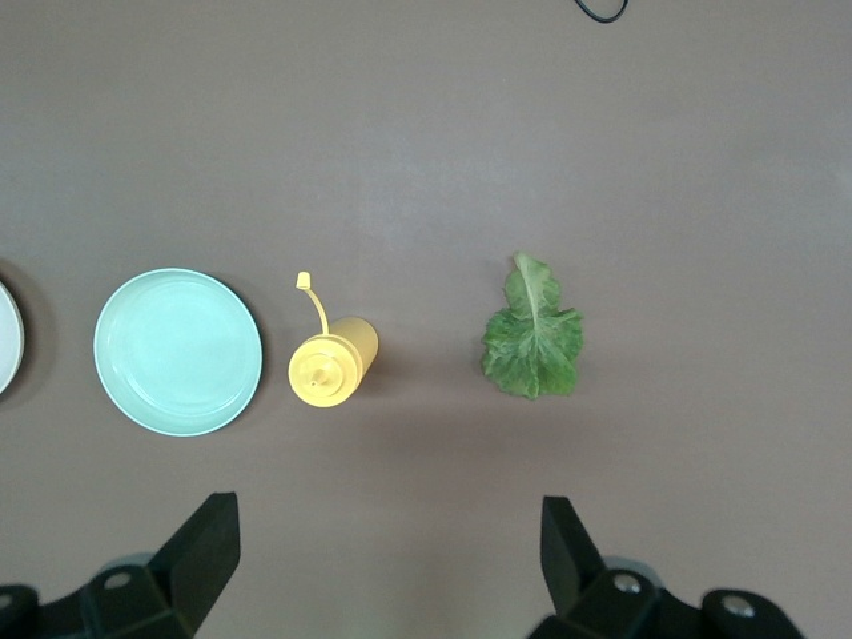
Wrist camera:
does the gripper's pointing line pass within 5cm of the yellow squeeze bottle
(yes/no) No.
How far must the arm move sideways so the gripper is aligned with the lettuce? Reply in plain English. 13.5cm to the right, roughly.
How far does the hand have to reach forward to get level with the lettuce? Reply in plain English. 42.7cm.
